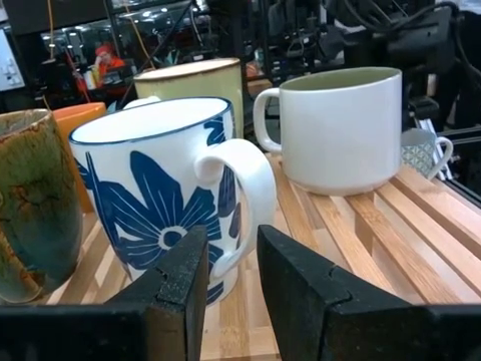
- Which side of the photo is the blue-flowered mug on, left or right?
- Left.
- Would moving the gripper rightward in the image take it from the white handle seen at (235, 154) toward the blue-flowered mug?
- No.
